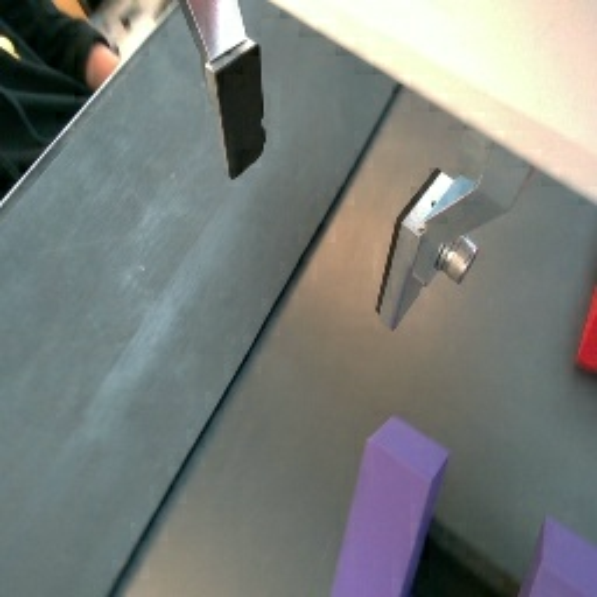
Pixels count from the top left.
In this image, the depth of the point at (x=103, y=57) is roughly 73.0 centimetres.
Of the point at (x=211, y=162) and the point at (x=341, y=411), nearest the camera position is the point at (x=341, y=411).
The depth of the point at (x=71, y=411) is 27.5 centimetres.
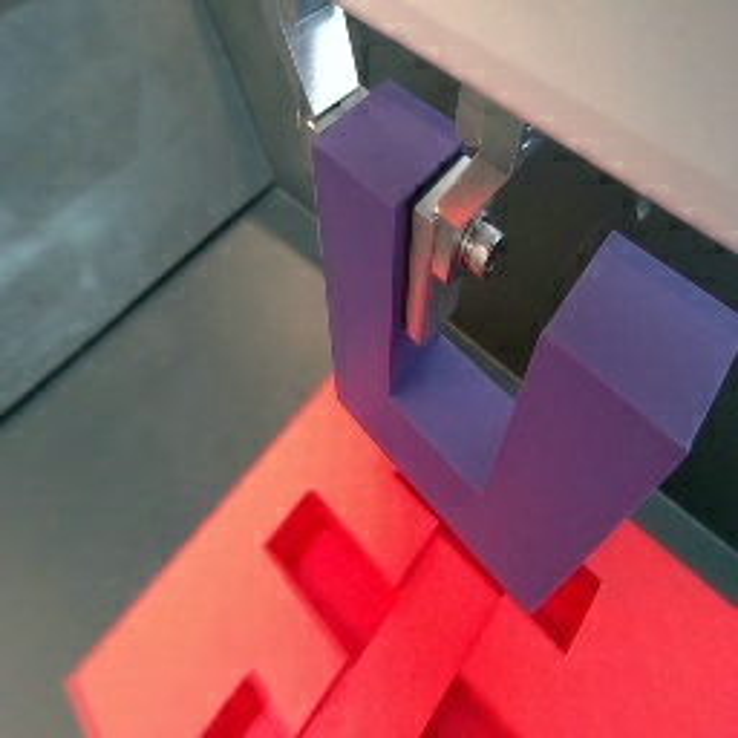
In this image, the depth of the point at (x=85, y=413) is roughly 35.5 centimetres.
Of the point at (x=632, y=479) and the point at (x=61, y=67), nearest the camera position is the point at (x=632, y=479).
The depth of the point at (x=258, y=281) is 40.4 centimetres.
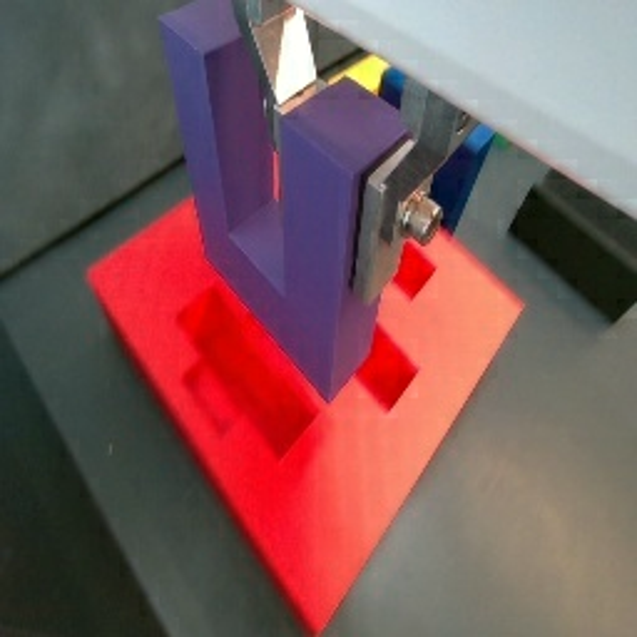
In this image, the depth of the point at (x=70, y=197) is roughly 34.4 centimetres.
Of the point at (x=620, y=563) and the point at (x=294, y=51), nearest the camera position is the point at (x=294, y=51).
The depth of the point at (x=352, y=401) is 25.0 centimetres.
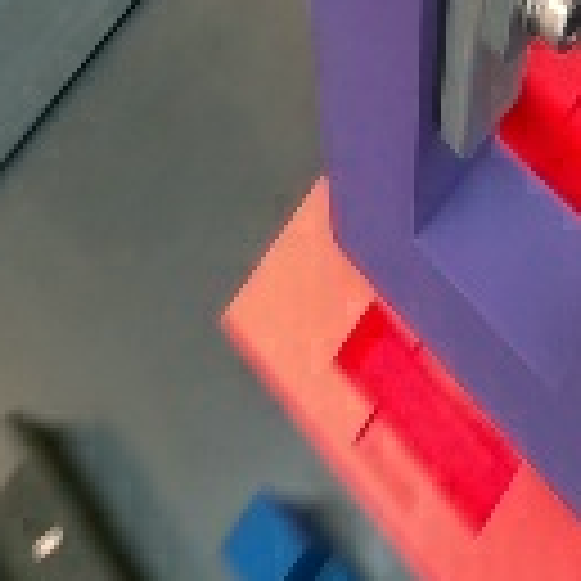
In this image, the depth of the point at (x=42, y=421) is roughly 49.5 centimetres.
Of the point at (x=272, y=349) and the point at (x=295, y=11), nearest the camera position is the point at (x=272, y=349).
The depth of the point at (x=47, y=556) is 46.6 centimetres.
